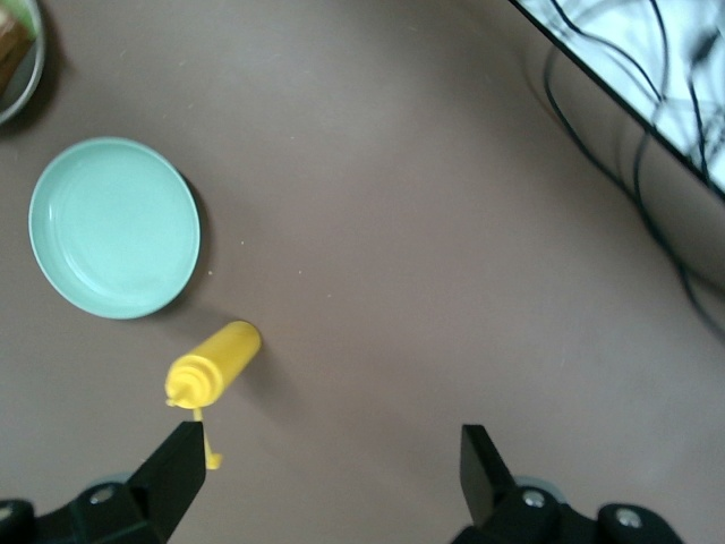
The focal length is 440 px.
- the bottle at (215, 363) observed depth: 15.4 inches
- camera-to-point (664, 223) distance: 18.5 inches
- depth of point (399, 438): 20.4 inches
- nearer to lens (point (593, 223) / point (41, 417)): Point (593, 223)
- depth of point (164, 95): 19.3 inches
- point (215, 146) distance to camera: 19.4 inches
